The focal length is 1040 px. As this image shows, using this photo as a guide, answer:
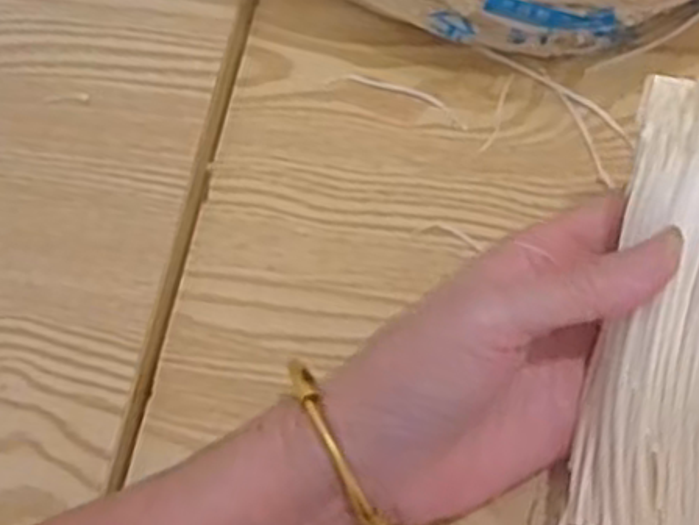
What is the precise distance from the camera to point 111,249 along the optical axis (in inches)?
15.80

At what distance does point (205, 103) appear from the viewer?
0.422m

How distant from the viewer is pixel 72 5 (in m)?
0.453

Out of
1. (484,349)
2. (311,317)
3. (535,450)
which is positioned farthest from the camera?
(311,317)

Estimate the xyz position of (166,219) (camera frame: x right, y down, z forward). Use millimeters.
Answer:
(-68, -16, 404)

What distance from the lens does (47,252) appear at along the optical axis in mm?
409

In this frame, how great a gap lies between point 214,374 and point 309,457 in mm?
91

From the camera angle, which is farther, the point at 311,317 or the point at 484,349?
the point at 311,317

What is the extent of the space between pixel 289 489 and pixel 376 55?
7.64 inches

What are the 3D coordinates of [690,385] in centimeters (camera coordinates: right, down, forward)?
(9.8, 3.5, 29.2)

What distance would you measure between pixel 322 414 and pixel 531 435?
6.9 cm

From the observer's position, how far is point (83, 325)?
396 mm

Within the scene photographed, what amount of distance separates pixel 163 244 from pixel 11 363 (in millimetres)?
68

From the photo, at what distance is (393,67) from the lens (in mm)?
423

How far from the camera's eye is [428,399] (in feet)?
0.945

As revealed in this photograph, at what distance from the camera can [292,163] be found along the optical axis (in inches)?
16.50

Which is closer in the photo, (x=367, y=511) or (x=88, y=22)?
(x=367, y=511)

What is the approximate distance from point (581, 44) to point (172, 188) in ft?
0.549

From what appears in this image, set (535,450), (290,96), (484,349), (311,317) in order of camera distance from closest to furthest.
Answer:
(484,349) < (535,450) < (311,317) < (290,96)

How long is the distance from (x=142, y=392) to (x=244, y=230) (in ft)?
0.234

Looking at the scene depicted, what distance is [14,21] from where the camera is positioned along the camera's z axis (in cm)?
45.4

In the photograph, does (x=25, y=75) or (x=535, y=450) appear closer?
(x=535, y=450)

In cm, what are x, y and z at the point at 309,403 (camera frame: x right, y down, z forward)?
(-1.1, 4.1, 30.8)
